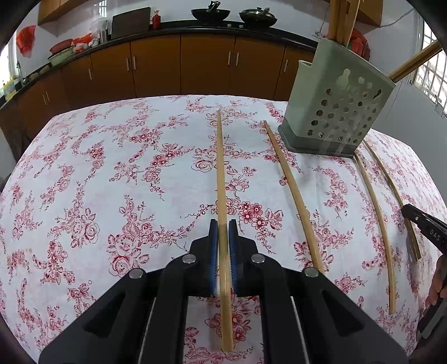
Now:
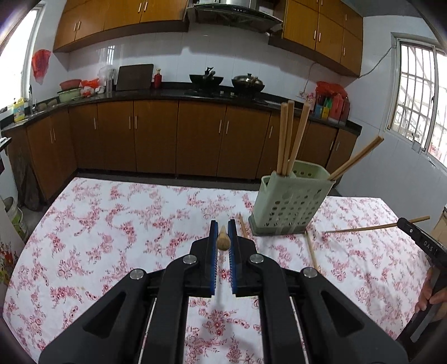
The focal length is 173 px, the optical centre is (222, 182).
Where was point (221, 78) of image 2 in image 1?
[228, 12]
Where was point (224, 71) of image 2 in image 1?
[231, 7]
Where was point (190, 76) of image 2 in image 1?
[193, 11]
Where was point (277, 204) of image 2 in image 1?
[328, 97]
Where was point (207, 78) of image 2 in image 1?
[211, 11]
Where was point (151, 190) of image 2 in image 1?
[137, 102]
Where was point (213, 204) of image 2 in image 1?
[225, 109]
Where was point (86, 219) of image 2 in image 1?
[51, 153]
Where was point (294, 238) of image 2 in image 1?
[343, 162]
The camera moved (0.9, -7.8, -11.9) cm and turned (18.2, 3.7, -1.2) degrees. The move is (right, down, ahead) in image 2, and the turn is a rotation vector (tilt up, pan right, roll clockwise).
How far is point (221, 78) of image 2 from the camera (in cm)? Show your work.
Match in image 1: (228, 12)
Lens distortion: too large to triangulate
Depth by eye ≈ 134.8 cm
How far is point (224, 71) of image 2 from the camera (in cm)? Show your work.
Match in image 1: (231, 7)
Lens distortion: too large to triangulate
Depth by eye ≈ 157.5 cm
